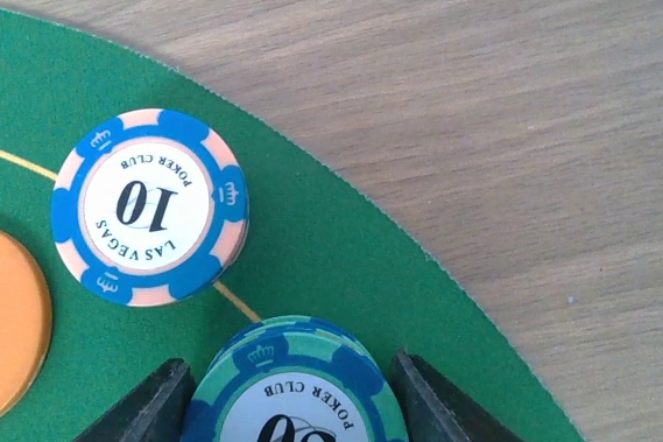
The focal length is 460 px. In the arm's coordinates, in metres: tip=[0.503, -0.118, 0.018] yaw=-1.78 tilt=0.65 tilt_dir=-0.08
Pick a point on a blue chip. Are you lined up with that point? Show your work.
Blue chip: pixel (152, 195)
Spot straight below the gripper: (294, 382)
Gap right in the picture ≈ -0.026 m
Gap up in the picture ≈ 0.037 m
Picture right, in the arm's axes = (cos(yaw), sin(yaw)) = (cos(-1.78), sin(-1.78)) = (-0.208, -0.978)
Picture up, in the arm's axes = (-sin(yaw), cos(yaw)) = (0.978, -0.208)
Move = gap right × picture right + gap up × picture up = -0.026 × (-0.208, -0.978) + 0.037 × (0.978, -0.208) = (0.042, 0.018) m
Goal = tip + move = (0.503, -0.118) + (0.042, 0.018) = (0.545, -0.100) m
Distance to move = √(0.042² + 0.018²) = 0.046 m
Lined up (within 0.02 m)? 0.046 ≥ 0.02, so no
